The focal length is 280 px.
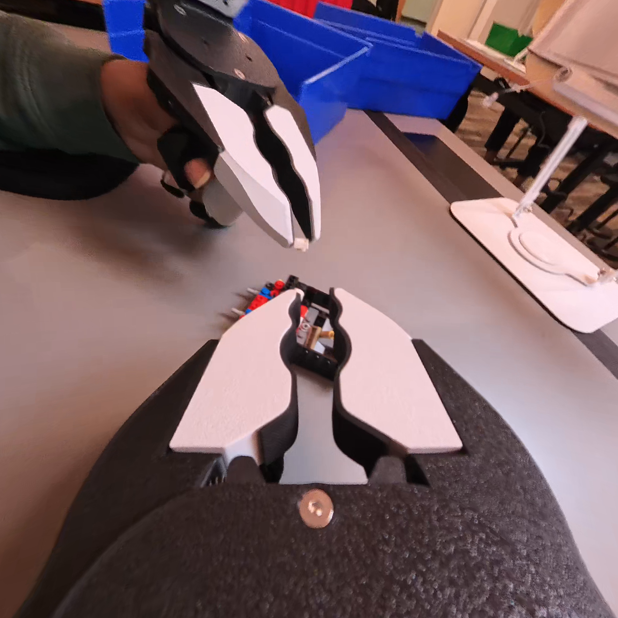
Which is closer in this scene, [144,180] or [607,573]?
[607,573]

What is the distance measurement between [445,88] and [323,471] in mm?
721

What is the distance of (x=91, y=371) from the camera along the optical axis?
0.576ft

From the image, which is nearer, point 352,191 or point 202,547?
point 202,547

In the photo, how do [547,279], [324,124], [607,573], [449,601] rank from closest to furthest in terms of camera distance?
1. [449,601]
2. [607,573]
3. [547,279]
4. [324,124]

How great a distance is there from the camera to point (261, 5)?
1.457ft

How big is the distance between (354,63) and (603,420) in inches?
19.47

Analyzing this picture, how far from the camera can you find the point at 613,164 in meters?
2.402

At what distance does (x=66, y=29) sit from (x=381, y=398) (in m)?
0.735

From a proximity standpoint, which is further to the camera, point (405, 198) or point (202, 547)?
point (405, 198)

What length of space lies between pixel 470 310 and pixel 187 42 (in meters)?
0.299

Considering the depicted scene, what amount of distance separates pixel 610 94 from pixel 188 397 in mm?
408

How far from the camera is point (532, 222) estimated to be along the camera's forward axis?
16.47 inches

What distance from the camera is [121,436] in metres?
0.066

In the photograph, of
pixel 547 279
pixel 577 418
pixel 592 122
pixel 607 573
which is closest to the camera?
pixel 607 573

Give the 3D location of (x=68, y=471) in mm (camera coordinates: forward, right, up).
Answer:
(145, -121, -82)

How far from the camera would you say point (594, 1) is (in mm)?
258

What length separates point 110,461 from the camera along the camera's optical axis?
0.202ft

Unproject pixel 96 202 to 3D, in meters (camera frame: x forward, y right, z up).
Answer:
(0.259, -0.190, 0.096)

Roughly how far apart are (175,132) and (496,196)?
19.65 inches

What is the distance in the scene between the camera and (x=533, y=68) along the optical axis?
1.004ft

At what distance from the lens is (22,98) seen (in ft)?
0.673

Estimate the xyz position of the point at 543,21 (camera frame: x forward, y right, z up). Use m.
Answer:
(1.449, 1.229, 1.502)
